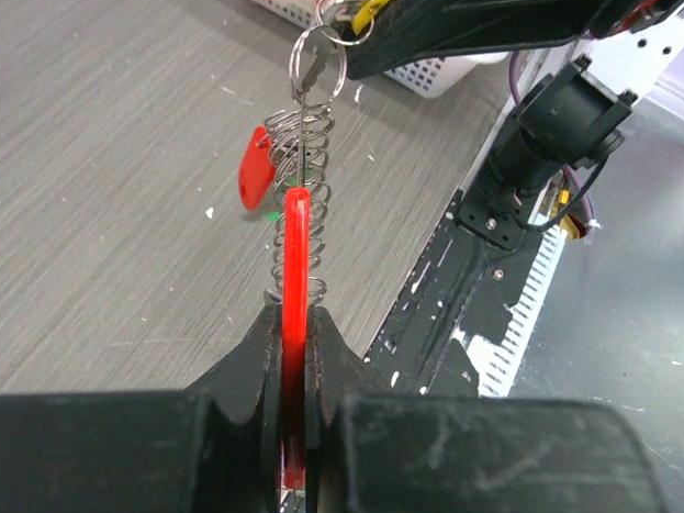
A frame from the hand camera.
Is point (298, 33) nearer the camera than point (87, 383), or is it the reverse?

point (87, 383)

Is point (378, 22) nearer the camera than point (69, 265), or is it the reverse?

point (378, 22)

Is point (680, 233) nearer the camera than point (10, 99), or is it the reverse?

point (10, 99)

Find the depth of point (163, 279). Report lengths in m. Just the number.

0.402

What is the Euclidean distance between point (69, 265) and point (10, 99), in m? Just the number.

0.192

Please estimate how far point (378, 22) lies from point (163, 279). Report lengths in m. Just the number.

0.317

